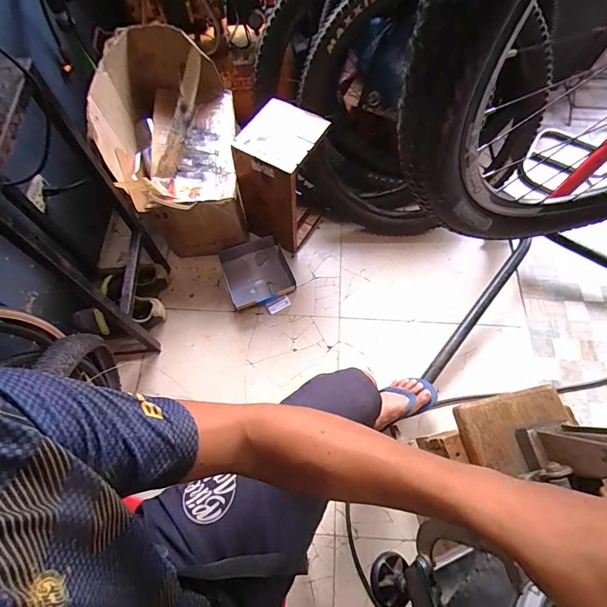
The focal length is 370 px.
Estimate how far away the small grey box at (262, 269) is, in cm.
120.9
